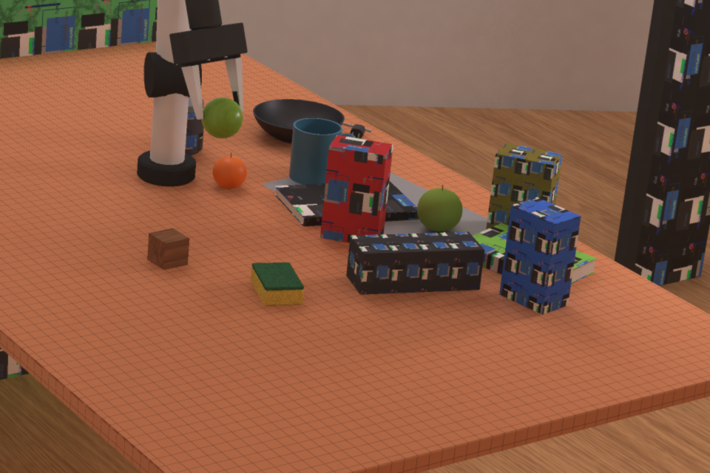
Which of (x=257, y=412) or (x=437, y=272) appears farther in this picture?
(x=437, y=272)

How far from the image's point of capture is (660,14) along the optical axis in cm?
526.1

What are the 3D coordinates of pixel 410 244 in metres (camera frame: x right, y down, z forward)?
(0.091, 0.014, 3.568)

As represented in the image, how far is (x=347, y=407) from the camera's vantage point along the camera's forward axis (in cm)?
316.3

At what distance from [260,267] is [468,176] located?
2.786m

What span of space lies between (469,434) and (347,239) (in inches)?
27.67

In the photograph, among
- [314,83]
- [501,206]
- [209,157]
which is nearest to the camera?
[501,206]

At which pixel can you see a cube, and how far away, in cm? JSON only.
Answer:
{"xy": [168, 248], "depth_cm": 355.1}

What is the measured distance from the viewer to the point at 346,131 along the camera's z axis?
4.277 metres

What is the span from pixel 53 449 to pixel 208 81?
2.738 ft

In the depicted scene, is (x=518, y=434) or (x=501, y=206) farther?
(x=501, y=206)

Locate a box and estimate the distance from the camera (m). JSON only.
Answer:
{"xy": [415, 262], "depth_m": 3.551}

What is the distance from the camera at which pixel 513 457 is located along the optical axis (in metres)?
4.680

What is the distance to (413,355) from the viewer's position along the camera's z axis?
3.348 meters

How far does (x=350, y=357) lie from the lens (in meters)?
3.322

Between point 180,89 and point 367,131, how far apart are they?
55.1 centimetres

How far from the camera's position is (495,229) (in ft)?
12.447

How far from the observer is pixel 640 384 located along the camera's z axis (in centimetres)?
332.9

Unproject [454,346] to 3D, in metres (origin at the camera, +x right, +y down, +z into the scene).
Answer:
(0.156, 0.173, 3.395)
